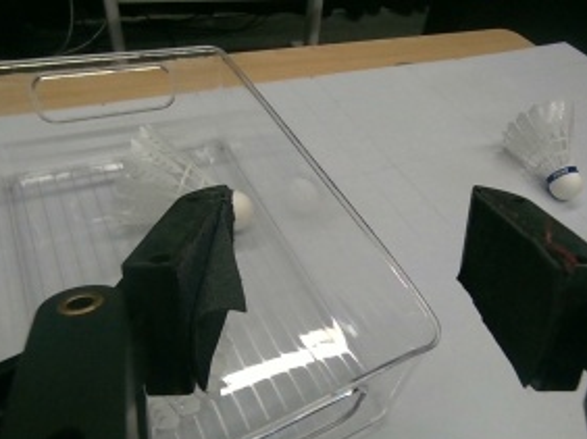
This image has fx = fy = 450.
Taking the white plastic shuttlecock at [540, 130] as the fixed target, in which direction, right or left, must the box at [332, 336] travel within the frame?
right
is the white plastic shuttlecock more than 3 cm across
yes
